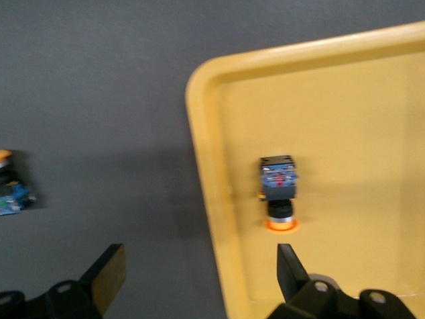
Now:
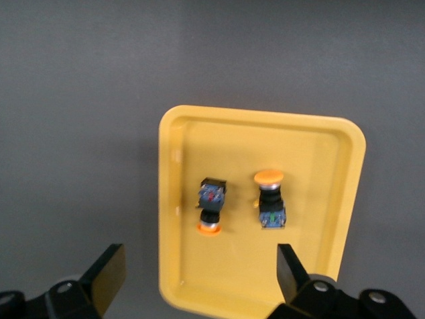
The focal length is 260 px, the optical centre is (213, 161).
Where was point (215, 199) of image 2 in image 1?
[287, 182]
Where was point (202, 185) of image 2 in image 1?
[263, 168]
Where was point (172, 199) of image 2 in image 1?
[222, 198]
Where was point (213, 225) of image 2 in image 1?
[288, 219]
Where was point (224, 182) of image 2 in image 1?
[289, 157]
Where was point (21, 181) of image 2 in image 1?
[1, 229]
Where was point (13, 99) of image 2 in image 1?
out of view
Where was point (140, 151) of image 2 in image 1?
[160, 145]
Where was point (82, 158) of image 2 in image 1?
[79, 175]
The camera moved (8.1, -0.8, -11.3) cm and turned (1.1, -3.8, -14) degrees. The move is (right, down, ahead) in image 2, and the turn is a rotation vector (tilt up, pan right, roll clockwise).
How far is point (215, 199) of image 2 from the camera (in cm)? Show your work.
Match in image 1: (287, 182)
Lens distortion: small
Corrected for the turn = (287, 182) rotated by (-1.1, 3.8, 14) degrees = (298, 207)
Disparity in x = 298 − 215 = 83 px
Pixels from centre = 298 − 213 = 85 px
Depth = (focal length × move right − pixels from centre × move ahead) / disparity = (260 × 8.1 − 85 × (-11.3)) / 83 = (2106 − (-960.5)) / 83 = 3066.5 / 83 = 36.9 cm
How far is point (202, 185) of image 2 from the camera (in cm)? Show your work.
Match in image 1: (263, 168)
Lens distortion: small
Corrected for the turn = (263, 168) rotated by (-1.1, 3.8, 14) degrees = (277, 187)
Disparity in x = 277 − 202 = 75 px
Pixels from centre = 277 − 213 = 64 px
Depth = (focal length × move right − pixels from centre × move ahead) / disparity = (260 × 8.1 − 64 × (-11.3)) / 75 = (2106 − (-723.2)) / 75 = 2829.2 / 75 = 37.7 cm
